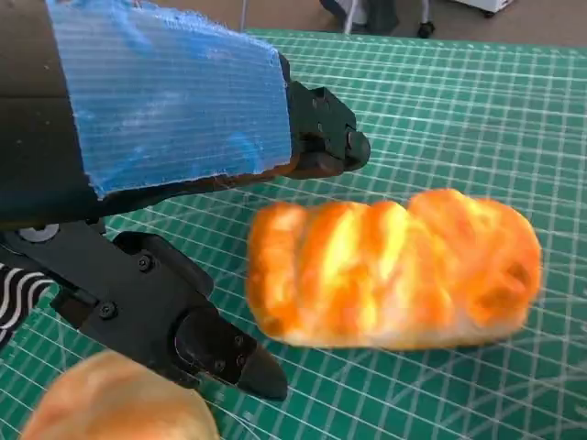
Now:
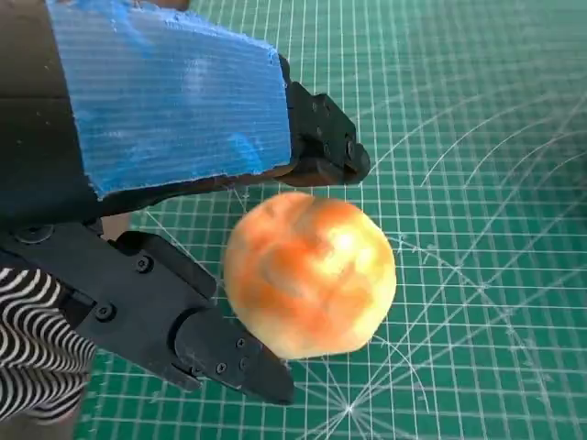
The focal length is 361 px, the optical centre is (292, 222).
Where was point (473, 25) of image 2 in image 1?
[519, 155]
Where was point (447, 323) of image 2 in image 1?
out of view
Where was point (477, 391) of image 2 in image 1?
out of view
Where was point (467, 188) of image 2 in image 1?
[391, 408]
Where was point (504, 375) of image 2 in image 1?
out of view
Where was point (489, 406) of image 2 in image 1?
out of view
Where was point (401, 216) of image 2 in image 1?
[284, 414]
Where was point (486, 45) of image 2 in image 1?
[525, 189]
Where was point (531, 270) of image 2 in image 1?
out of view
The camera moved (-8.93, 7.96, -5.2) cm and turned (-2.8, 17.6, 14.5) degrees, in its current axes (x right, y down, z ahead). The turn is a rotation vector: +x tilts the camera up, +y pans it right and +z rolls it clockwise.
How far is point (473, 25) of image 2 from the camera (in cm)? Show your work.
Match in image 1: (519, 155)
Lens distortion: small
With the camera's turn undone = (519, 155) rotated by (2.8, -17.6, -14.5) degrees = (366, 110)
Parallax in x = 366 - 473 = -107 px
Pixels from centre = 366 - 292 = 74 px
Depth = (focal length * move right - pixels from centre * move ahead) / parallax = (361 * (-8.93) - 74 * (-5.2)) / (-107) = (-3223.73 - (-384.8)) / (-107) = -2838.93 / (-107) = 26.5 cm
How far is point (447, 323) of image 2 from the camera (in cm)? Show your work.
Match in image 1: out of view, so can't triangulate
Depth: about 17.3 cm
